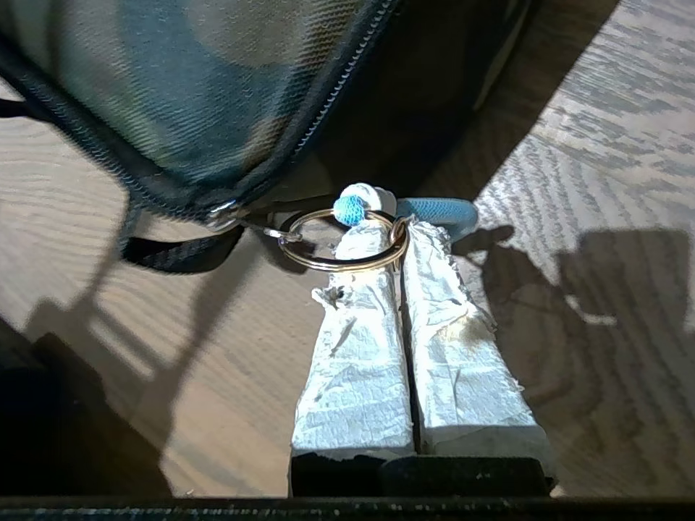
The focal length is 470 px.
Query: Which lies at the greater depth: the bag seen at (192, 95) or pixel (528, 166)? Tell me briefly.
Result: Probably pixel (528, 166).
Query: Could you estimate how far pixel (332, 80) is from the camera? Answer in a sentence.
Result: The depth is 0.132 meters.
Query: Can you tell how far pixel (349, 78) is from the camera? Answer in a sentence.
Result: Its depth is about 0.135 meters.
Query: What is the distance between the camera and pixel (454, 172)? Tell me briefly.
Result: Approximately 0.278 meters.
